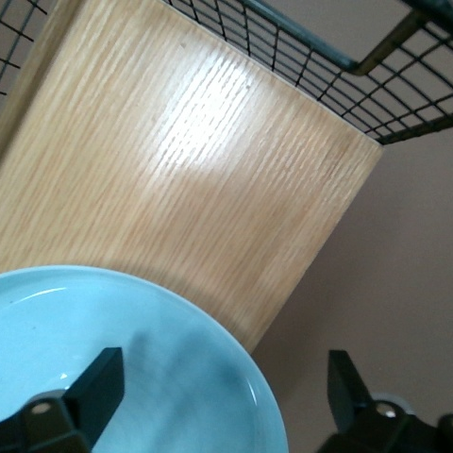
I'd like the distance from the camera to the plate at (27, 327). 161 millimeters
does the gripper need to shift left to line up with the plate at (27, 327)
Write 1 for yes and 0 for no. 1
